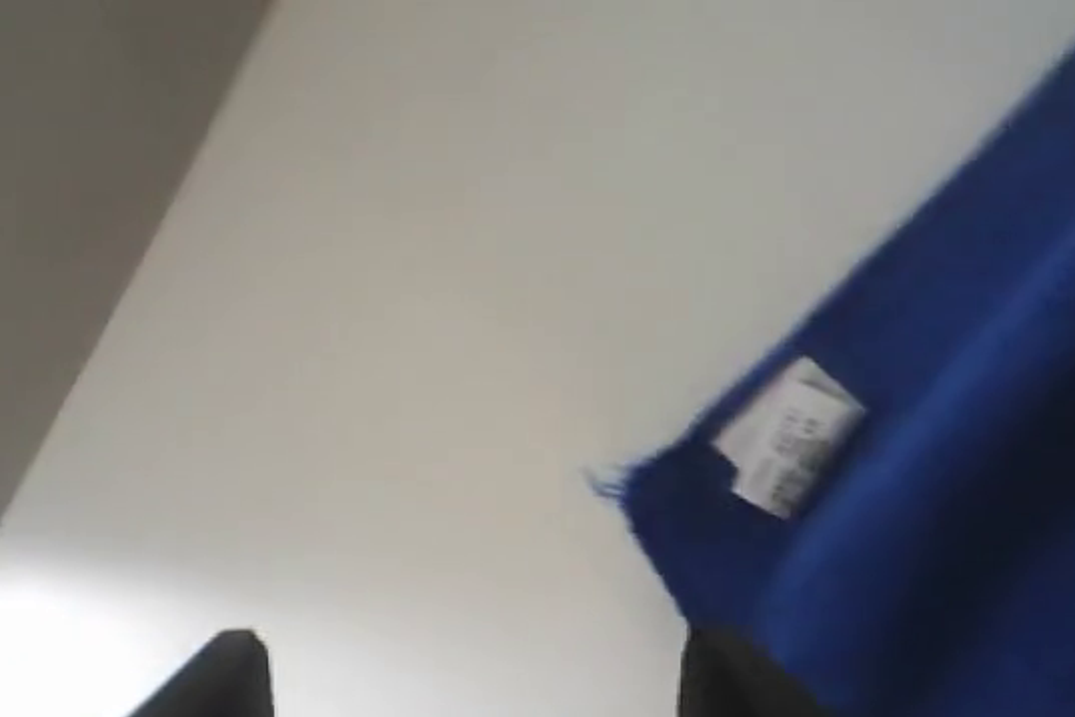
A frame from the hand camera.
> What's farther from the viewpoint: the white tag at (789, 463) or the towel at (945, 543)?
white tag
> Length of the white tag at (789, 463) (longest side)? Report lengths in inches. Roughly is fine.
1
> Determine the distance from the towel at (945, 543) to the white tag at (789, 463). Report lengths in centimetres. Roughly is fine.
3
